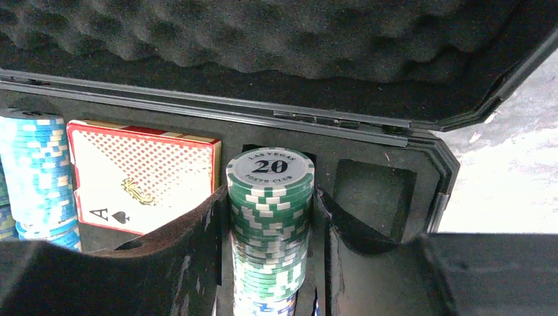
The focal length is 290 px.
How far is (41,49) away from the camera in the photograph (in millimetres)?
162

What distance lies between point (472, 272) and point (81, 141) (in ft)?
0.629

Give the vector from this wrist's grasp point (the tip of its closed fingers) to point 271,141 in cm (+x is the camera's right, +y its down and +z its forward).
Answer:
(-0.1, -2.7, 0.2)

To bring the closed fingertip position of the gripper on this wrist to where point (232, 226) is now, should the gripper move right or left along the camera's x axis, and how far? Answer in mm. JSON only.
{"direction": "left", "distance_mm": 18}

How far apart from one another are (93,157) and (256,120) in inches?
3.96

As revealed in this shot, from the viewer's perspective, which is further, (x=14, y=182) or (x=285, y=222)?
(x=14, y=182)

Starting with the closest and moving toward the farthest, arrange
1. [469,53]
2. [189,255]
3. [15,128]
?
[189,255] → [469,53] → [15,128]

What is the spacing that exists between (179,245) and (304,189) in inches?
2.32

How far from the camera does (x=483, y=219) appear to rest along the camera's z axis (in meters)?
0.194

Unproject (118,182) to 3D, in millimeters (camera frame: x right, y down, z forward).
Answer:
(-97, 15, 167)

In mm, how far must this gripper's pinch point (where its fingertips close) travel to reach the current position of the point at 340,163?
39

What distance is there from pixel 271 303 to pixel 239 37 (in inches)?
5.33

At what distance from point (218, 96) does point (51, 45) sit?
0.108 m

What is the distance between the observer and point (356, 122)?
0.141 meters

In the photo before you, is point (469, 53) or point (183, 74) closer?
point (469, 53)

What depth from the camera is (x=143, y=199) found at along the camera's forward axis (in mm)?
167

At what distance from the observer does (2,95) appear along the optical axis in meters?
0.175

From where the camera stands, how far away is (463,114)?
0.391ft

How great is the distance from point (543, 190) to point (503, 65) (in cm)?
13.3

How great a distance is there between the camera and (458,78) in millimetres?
121

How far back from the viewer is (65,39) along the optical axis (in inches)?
5.98

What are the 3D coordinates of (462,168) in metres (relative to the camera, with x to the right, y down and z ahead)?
(0.118, 0.008, 0.186)

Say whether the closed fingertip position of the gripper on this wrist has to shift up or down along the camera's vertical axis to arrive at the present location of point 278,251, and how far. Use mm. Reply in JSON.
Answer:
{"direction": "down", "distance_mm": 24}

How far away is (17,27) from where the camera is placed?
15.3cm

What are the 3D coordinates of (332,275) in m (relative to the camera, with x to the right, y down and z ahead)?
(0.015, 0.036, 0.087)

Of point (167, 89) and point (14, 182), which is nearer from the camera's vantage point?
point (167, 89)

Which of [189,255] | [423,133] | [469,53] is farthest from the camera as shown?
[423,133]
